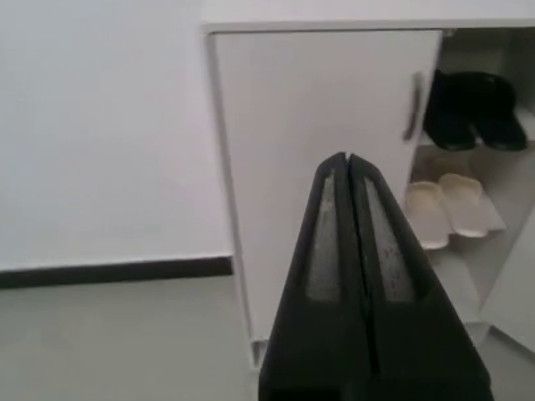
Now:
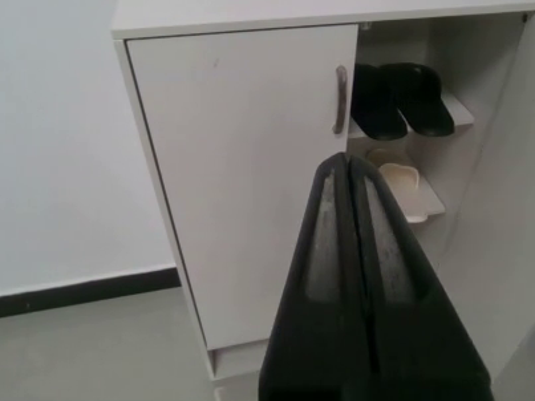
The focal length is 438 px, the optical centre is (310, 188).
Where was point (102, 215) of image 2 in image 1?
[165, 199]
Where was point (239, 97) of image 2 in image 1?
[314, 96]
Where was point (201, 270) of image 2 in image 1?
[253, 261]
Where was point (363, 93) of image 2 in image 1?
[433, 100]
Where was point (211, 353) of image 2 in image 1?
[254, 344]
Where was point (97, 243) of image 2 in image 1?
[157, 225]
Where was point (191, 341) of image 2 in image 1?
[237, 330]
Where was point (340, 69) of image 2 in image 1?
[417, 75]
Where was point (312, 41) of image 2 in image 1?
[392, 45]
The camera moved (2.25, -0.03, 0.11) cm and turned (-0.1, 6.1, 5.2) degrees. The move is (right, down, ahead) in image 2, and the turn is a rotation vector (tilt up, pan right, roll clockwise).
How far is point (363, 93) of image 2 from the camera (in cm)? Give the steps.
Same point in image 1: (433, 100)
Lens distortion: small
Without the rotation = (433, 100) rotated by (0.1, -6.1, -5.2) degrees = (376, 93)
Shift in x = 376 − 363 = 13 px
Pixels from centre = 376 − 310 = 66 px
Depth = (focal length × move right − pixels from centre × move ahead) / shift = (438 × 2.25 − 66 × 0.11) / 13 = (985.5 − 7.26) / 13 = 978.24 / 13 = 75.2 cm
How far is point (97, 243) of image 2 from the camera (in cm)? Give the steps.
Same point in image 1: (157, 225)
Lens distortion: small
Without the rotation = (157, 225) rotated by (0.1, -6.1, -5.2) degrees = (107, 242)
Shift in x = 107 − 97 = 10 px
Pixels from centre = 107 − 310 = -203 px
Depth = (focal length × move right − pixels from centre × move ahead) / shift = (438 × 2.25 − (-203) × 0.11) / 10 = (985.5 − (-22.33)) / 10 = 1007.83 / 10 = 100.8 cm
